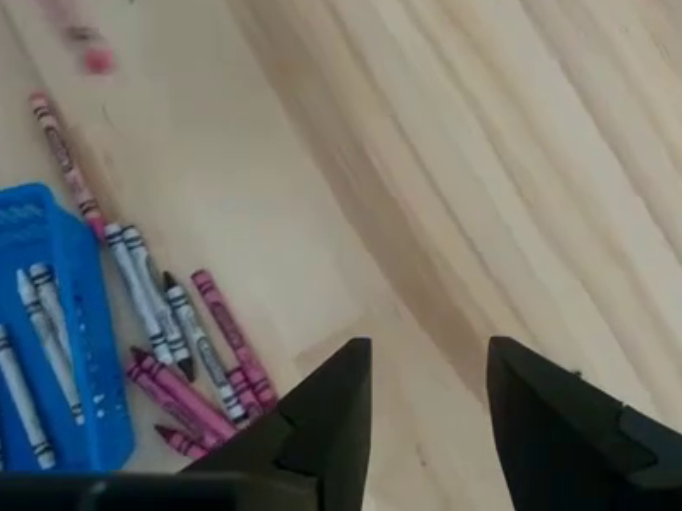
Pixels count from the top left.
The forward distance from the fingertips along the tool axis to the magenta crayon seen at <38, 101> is 23.1 centimetres.
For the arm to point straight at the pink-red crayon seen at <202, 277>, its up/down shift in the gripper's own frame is 5.9 centimetres down.
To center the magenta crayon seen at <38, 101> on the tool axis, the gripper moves 20.7 centimetres left and 3.1 centimetres up.
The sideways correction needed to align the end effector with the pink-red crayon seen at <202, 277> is 10.8 centimetres left.
